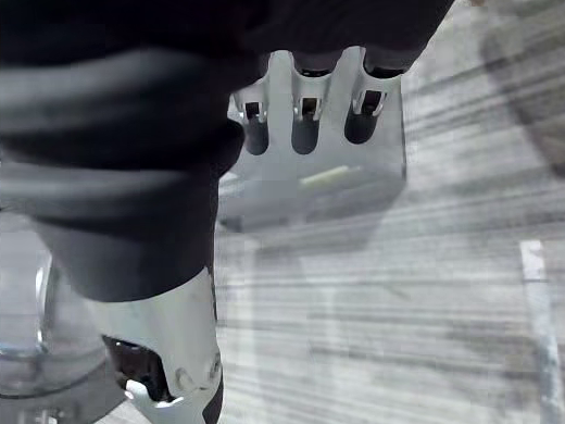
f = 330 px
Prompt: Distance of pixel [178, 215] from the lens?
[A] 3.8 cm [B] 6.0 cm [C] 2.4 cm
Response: [B] 6.0 cm

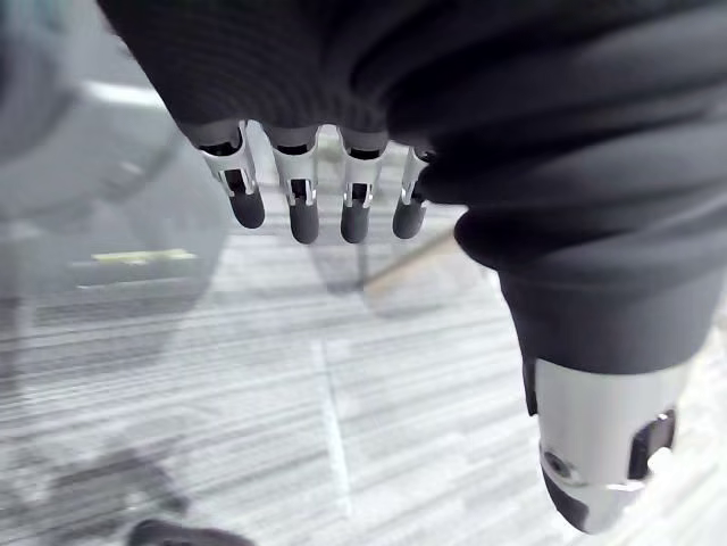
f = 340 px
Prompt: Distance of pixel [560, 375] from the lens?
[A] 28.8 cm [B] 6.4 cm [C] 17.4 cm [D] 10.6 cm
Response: [B] 6.4 cm

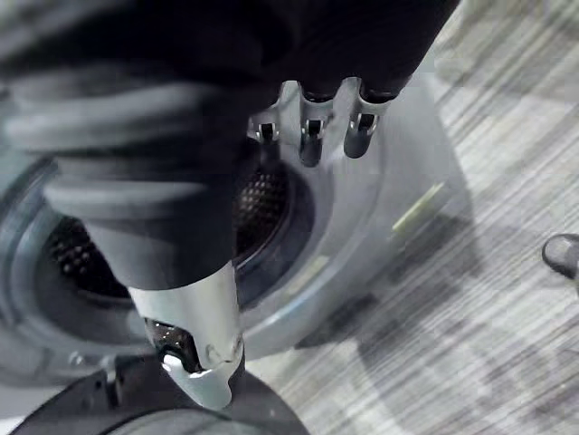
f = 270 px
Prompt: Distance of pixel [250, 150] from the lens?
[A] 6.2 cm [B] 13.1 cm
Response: [A] 6.2 cm

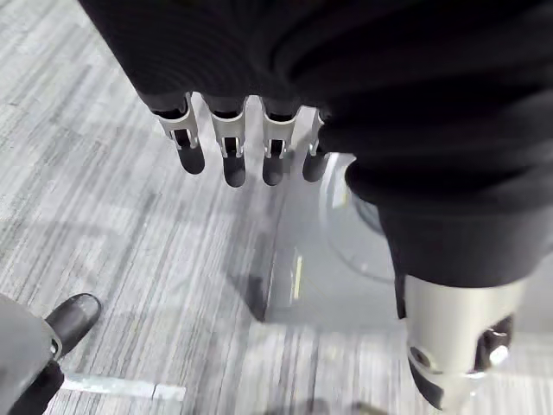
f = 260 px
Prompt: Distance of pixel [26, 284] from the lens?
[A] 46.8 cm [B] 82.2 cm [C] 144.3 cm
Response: [A] 46.8 cm

